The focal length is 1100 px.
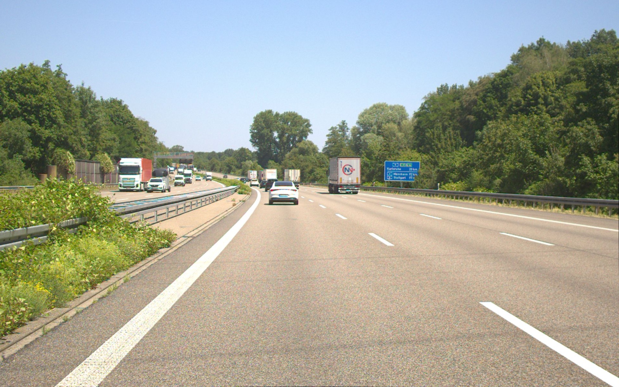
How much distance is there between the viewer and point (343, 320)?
11.9 metres

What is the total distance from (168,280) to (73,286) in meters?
3.11

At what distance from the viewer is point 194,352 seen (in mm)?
9693

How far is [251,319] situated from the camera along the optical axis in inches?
468

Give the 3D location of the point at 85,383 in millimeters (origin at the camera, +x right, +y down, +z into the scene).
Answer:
(-1637, 1426, 8164)

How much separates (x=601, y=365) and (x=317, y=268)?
10117mm

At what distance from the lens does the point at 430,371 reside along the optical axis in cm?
887

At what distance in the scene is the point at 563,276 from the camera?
57.2 feet

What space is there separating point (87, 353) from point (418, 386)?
3.06 meters

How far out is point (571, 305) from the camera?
13.3 meters

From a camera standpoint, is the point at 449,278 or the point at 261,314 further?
the point at 449,278

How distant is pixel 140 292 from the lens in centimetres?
1458

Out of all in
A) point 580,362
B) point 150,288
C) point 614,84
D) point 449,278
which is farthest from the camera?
point 614,84

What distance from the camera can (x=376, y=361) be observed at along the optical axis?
9312 millimetres

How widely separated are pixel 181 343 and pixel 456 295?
5321 mm

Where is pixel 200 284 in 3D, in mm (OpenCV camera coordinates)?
(-1533, 1350, 15856)

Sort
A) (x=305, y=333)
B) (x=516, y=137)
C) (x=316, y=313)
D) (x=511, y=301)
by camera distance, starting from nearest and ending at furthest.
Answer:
(x=305, y=333) → (x=316, y=313) → (x=511, y=301) → (x=516, y=137)

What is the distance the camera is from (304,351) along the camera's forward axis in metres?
9.72

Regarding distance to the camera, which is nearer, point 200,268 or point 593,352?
point 593,352

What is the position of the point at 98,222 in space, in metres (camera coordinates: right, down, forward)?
(-4.12, 0.63, 21.82)

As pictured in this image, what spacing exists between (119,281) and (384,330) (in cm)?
647

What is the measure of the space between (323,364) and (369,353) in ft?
2.47

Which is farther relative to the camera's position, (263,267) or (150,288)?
(263,267)
